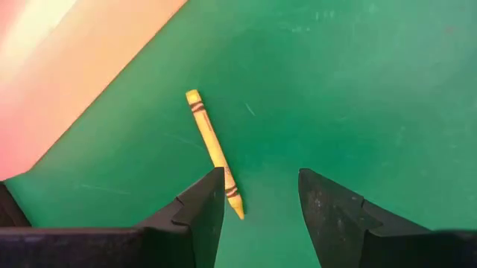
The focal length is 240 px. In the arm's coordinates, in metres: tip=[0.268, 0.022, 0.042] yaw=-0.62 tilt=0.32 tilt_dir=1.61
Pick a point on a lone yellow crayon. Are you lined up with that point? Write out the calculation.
Lone yellow crayon: pixel (215, 152)
Going straight down, the gripper lands at: (272, 158)
Error right in the picture ≈ -0.036 m
Error up in the picture ≈ 0.004 m
Picture right, in the arm's axes = (cos(yaw), sin(yaw)) = (cos(-0.62), sin(-0.62)) = (0.814, -0.581)
Picture up, in the arm's axes = (-sin(yaw), cos(yaw)) = (0.581, 0.814)
Move = error right × picture right + error up × picture up = -0.036 × (0.814, -0.581) + 0.004 × (0.581, 0.814) = (-0.027, 0.024) m
Target = tip + move = (0.268, 0.022) + (-0.027, 0.024) = (0.241, 0.046) m
Length of the move = √((-0.027)² + 0.024²) = 0.036 m
Lined up (within 0.02 m)? 0.036 ≥ 0.02, so no
